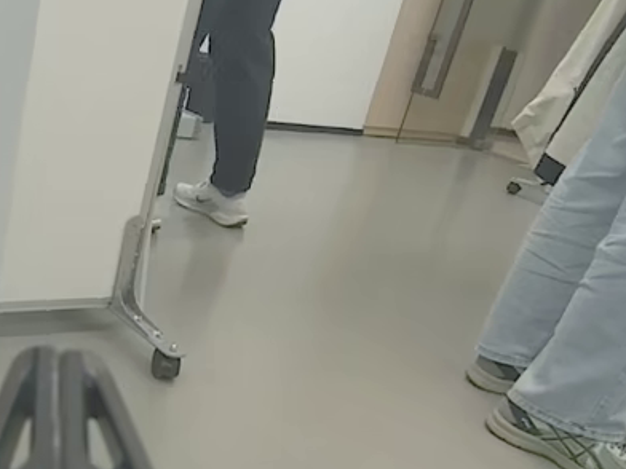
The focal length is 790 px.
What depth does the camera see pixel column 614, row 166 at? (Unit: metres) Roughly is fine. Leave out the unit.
1.4

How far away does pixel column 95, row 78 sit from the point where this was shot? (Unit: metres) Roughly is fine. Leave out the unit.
1.1

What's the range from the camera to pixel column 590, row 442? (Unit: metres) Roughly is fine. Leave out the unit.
1.5

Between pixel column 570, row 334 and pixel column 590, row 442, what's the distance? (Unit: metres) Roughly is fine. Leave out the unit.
0.2

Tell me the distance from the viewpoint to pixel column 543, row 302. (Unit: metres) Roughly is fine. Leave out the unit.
1.5

